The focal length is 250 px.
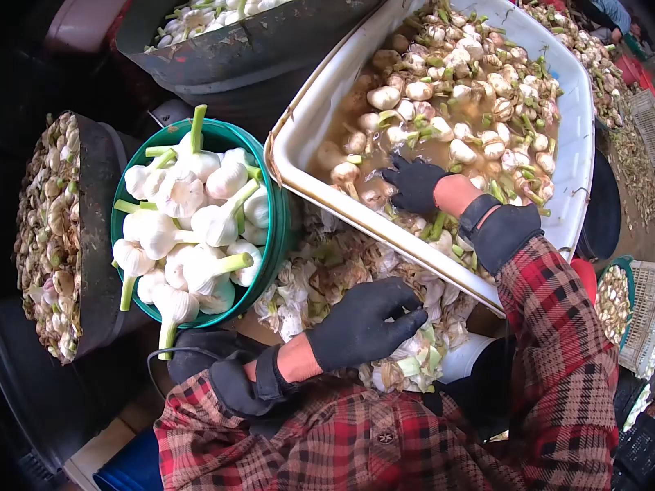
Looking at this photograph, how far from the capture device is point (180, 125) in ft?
0.983

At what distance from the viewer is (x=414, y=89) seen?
0.374 meters

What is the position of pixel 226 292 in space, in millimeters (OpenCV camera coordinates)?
(-139, 64, 325)

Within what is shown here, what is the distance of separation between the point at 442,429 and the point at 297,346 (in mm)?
175

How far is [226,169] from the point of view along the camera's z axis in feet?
0.885

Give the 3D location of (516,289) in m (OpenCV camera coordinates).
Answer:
(0.190, 0.044, 0.199)

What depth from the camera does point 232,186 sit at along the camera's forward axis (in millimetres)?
276

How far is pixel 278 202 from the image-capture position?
0.312 metres

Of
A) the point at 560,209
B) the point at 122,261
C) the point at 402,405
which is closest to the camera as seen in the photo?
the point at 402,405

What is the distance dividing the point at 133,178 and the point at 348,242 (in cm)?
43.0

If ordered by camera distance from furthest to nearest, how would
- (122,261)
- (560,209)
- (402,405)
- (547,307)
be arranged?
(560,209)
(122,261)
(402,405)
(547,307)

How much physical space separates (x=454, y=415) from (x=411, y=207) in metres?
0.358

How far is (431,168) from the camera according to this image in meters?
0.344

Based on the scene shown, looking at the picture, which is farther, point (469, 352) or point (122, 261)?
point (469, 352)

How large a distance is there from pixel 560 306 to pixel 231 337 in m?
0.380

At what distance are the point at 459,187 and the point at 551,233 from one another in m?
0.248

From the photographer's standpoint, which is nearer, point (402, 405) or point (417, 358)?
point (402, 405)

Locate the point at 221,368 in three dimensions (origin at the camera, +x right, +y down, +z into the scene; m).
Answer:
(-0.112, 0.127, 0.223)

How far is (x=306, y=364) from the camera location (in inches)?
8.48

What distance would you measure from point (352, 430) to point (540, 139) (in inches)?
24.72

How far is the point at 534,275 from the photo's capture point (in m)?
0.176

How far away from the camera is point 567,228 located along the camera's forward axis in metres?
0.284
